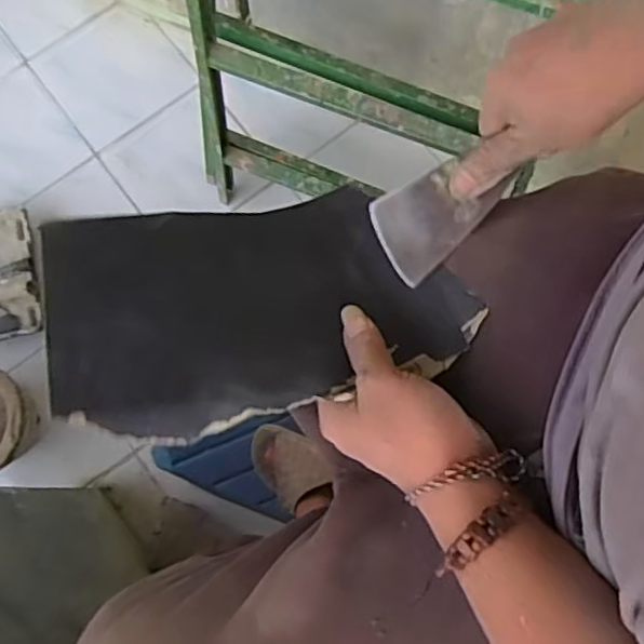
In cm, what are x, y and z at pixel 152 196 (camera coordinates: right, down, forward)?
(-38.8, -28.9, 156.9)

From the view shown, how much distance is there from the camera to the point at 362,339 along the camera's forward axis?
374 mm

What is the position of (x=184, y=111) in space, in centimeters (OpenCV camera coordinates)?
(-31.8, -48.6, 158.1)

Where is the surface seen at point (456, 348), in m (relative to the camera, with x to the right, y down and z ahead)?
(0.077, 0.015, 0.392)

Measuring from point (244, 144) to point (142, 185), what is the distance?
0.362m

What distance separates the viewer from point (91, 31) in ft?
5.502

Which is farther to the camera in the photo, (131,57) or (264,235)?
(131,57)

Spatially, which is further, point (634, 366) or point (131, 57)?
point (131, 57)

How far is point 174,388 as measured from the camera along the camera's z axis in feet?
1.119

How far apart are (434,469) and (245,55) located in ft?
2.837

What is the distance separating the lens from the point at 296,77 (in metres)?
1.010

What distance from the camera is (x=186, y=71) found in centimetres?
161.6

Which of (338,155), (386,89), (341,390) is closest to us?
(341,390)

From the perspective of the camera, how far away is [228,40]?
1043 mm

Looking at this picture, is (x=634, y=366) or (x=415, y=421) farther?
(x=415, y=421)

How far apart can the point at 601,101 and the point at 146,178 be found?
1365mm

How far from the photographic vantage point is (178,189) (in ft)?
5.213

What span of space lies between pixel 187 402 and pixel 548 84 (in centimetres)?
24.1

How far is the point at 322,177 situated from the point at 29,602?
85.0cm

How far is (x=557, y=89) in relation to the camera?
34.0cm

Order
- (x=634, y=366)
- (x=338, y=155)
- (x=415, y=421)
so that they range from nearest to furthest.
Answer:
1. (x=634, y=366)
2. (x=415, y=421)
3. (x=338, y=155)

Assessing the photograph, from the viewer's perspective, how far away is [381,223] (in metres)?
0.445

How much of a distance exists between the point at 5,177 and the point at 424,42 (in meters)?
1.011
